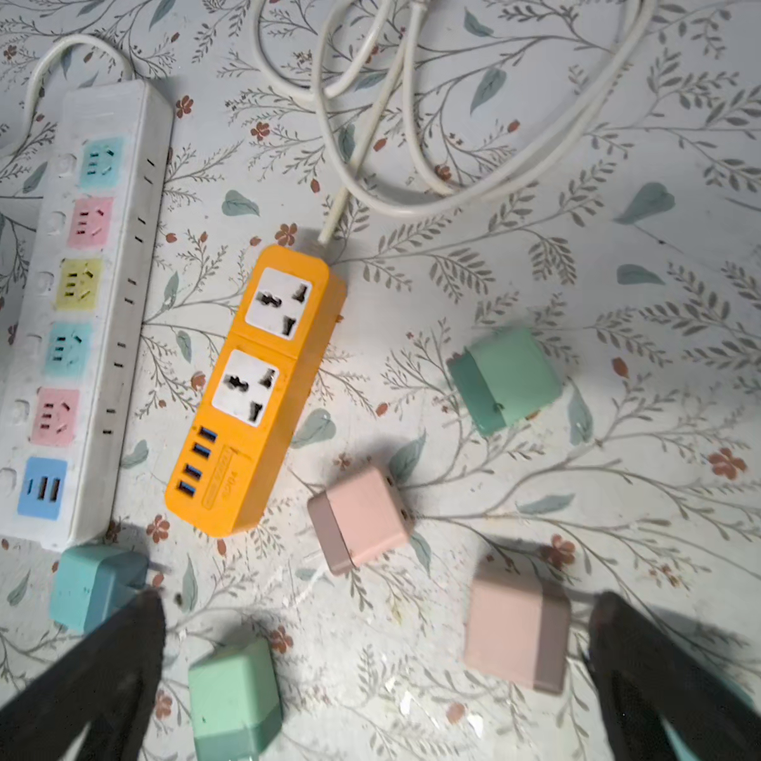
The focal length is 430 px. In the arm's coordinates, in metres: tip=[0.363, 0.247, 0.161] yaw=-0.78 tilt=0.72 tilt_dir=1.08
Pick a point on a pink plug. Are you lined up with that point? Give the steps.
Pink plug: pixel (517, 637)
Where the gripper would land, going straight down: (447, 535)
Gap right in the image: about 0.033 m
Gap up in the image: about -0.038 m
Image right, in the arm's axes = (cos(yaw), sin(yaw)) = (cos(-0.78), sin(-0.78)) = (0.711, -0.703)
Image up, in the arm's axes = (-sin(yaw), cos(yaw)) = (0.703, 0.711)
Move = gap right * image right + gap up * image up = 0.033 * (0.711, -0.703) + (-0.038) * (0.703, 0.711) = (-0.003, -0.050) m
New position = tip + move = (0.363, 0.247) + (-0.003, -0.050) = (0.360, 0.197) m
Distance to move = sqrt((-0.003)^2 + (-0.050)^2) = 0.050 m
Lined up (within 0.02 m)? 0.050 >= 0.02, so no
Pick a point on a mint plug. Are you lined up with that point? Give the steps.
Mint plug: pixel (233, 702)
Where the gripper would land, going straight down: (447, 535)
Gap right in the image: about -0.111 m
Gap up in the image: about -0.080 m
Image right, in the arm's axes = (cos(yaw), sin(yaw)) = (cos(-0.78), sin(-0.78)) = (0.711, -0.703)
Image up, in the arm's axes = (-sin(yaw), cos(yaw)) = (0.703, 0.711)
Move = gap right * image right + gap up * image up = -0.111 * (0.711, -0.703) + (-0.080) * (0.703, 0.711) = (-0.135, 0.021) m
New position = tip + move = (0.363, 0.247) + (-0.135, 0.021) = (0.228, 0.268) m
Distance to move = sqrt((-0.135)^2 + 0.021^2) = 0.137 m
Lined up (within 0.02 m)? 0.137 >= 0.02, so no
